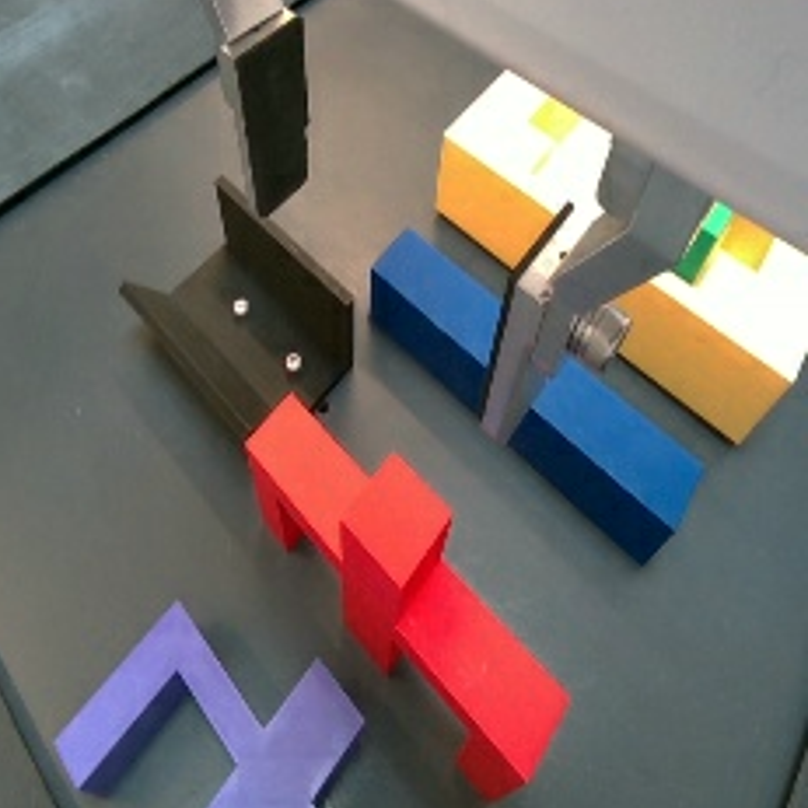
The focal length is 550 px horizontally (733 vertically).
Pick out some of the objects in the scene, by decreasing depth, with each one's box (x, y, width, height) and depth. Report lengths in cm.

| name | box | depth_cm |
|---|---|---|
| black metal bracket | [119, 178, 234, 263] | 36.1 |
| yellow block | [437, 73, 172, 193] | 35.4 |
| yellow block | [721, 213, 52, 56] | 33.5 |
| blue rectangular block | [371, 231, 129, 182] | 32.9 |
| yellow block | [616, 241, 192, 203] | 29.7 |
| blue rectangular block | [511, 360, 192, 203] | 27.7 |
| red block | [245, 395, 122, 175] | 24.5 |
| red block | [399, 563, 171, 235] | 20.4 |
| red block | [343, 455, 108, 217] | 19.9 |

